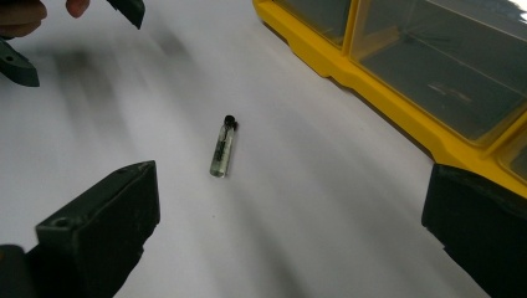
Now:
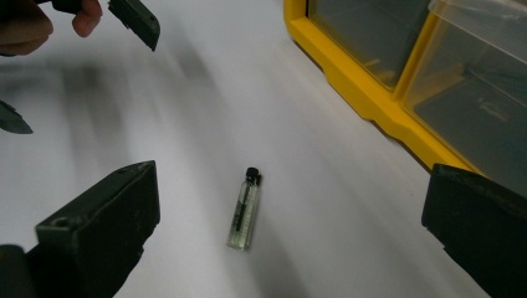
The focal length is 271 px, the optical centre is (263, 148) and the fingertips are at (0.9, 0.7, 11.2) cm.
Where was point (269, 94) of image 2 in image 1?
[242, 64]
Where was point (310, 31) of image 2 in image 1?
[275, 11]
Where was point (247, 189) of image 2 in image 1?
[226, 131]
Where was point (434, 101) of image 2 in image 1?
[377, 54]
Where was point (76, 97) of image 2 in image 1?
[69, 75]
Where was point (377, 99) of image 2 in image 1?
[329, 56]
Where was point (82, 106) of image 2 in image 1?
[76, 82]
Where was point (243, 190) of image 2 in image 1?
[222, 132]
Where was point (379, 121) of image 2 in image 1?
[334, 74]
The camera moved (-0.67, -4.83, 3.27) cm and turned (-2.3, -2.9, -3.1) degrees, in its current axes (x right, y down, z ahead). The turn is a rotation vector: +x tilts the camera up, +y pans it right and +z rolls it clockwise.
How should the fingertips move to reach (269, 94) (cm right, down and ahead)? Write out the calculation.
Match in image 1: (242, 64)
Lens distortion: small
Corrected for the turn = (242, 64) rotated by (2.3, 2.9, 3.1) degrees = (260, 51)
Disparity in y = 51 - 94 = -43 px
Pixels from centre = 51 - 148 = -97 px
Depth = (focal length × move down - pixels from centre × move ahead) / disparity = (271 × (-4.83) - (-97) × 3.27) / (-43) = (-1308.93 - (-317.19)) / (-43) = -991.74 / (-43) = 23.1 cm
Right of the camera = (x - centre x) × depth / focal length = (269 - 263) × 23.1 / 271 = 0.5 cm
Down from the camera = (y - centre y) × depth / focal length = (94 - 148) × 23.1 / 271 = -4.6 cm
From the fingertips = (right, down, depth) - fingertips = (0.5, -4.6, 23.1) - (0.9, 0.7, 11.2) = (-0.4, -5.3, 11.9) cm
Between the fingers? no
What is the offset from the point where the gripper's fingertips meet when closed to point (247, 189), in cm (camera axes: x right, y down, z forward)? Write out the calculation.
Match in image 1: (226, 131)
Lens distortion: small
Corrected for the turn = (226, 131) rotated by (2.3, 2.9, 3.1) degrees = (241, 119)
Disparity in y = 119 - 189 = -70 px
Pixels from centre = 119 - 148 = -29 px
Depth = (focal length × move down - pixels from centre × move ahead) / disparity = (271 × (-4.83) - (-29) × 3.27) / (-70) = (-1308.93 - (-94.83)) / (-70) = -1214.1 / (-70) = 17.3 cm
Right of the camera = (x - centre x) × depth / focal length = (247 - 263) × 17.3 / 271 = -1.0 cm
Down from the camera = (y - centre y) × depth / focal length = (189 - 148) × 17.3 / 271 = 2.6 cm
From the fingertips = (right, down, depth) - fingertips = (-1.0, 2.6, 17.3) - (0.9, 0.7, 11.2) = (-1.9, 1.9, 6.1) cm
Between the fingers? no
